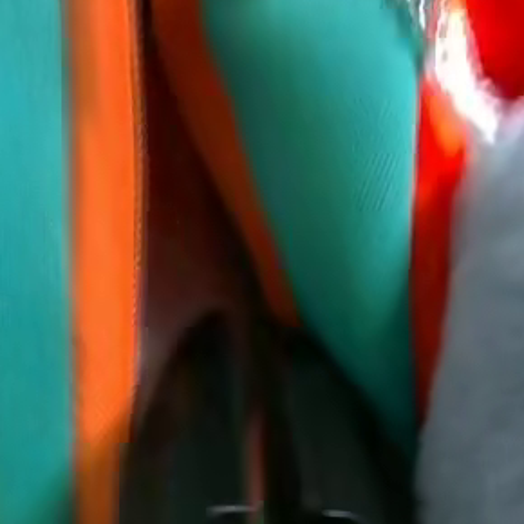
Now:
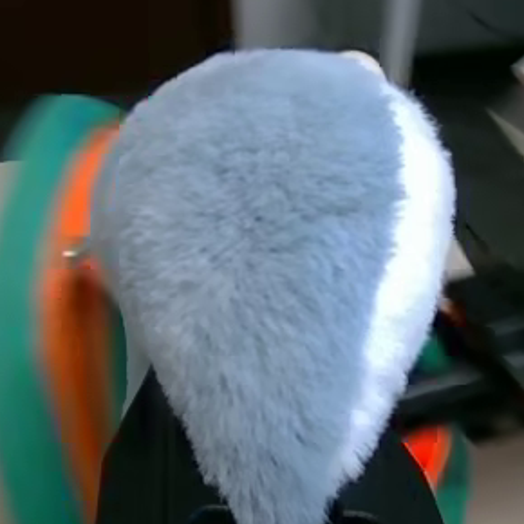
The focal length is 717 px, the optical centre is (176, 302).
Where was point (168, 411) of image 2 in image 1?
on the gripper
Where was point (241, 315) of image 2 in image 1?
moved
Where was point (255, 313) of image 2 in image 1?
moved
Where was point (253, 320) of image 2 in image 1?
moved
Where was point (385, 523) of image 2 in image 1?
on the gripper
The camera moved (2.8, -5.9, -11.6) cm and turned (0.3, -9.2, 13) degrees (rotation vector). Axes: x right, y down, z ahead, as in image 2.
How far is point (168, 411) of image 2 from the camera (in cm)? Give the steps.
In image 1: it moves with the camera, so can't triangulate
Estimated depth ≈ 9.3 cm
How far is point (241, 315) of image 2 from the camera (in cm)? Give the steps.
In image 1: it moved, so can't triangulate
Estimated depth ≈ 8.9 cm
